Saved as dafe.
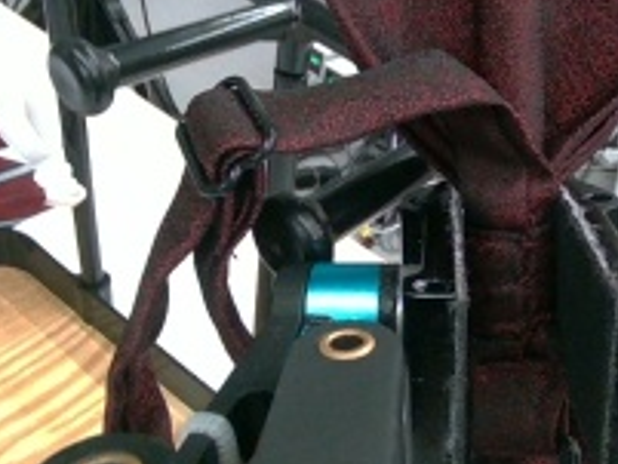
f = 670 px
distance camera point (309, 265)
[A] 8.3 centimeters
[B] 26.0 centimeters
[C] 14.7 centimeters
A
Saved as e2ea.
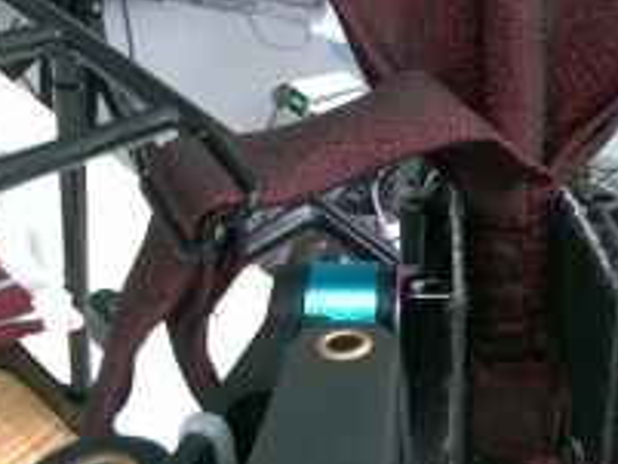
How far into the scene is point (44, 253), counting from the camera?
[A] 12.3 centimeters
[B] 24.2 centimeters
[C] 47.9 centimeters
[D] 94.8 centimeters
B
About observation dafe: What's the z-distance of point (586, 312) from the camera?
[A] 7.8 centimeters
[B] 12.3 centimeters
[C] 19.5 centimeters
A
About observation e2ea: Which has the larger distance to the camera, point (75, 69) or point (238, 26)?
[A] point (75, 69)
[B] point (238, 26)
B
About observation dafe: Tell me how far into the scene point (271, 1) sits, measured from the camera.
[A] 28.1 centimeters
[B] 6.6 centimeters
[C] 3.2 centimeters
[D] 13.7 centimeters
D
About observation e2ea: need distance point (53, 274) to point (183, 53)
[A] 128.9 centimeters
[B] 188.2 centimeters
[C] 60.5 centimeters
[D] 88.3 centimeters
B
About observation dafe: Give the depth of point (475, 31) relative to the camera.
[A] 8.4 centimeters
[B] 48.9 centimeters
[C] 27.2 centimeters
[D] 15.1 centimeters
A
